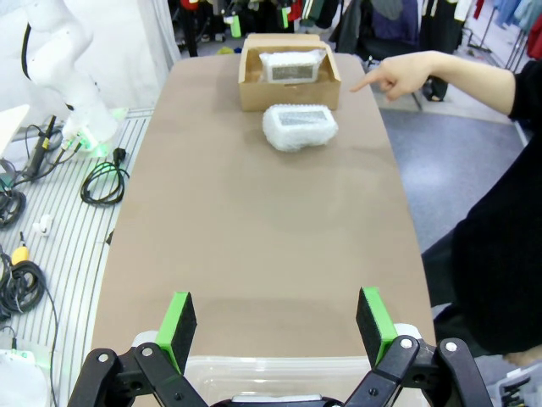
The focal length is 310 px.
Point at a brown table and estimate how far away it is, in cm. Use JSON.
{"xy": [255, 220], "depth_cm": 57.7}
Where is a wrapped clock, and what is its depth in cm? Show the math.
Position in the image: (298, 126)
Endpoints: (262, 128), (337, 128)
Span in pixels = 337 − 262 = 75 px
Actual span ≈ 16.0 cm
Distance = focal length × actual span ÷ span in pixels = 310 × 16.0 ÷ 75 = 66.1 cm
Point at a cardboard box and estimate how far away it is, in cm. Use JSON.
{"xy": [251, 92], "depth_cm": 70.2}
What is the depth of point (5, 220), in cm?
72.1
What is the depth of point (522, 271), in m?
0.40
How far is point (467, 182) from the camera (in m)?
1.78
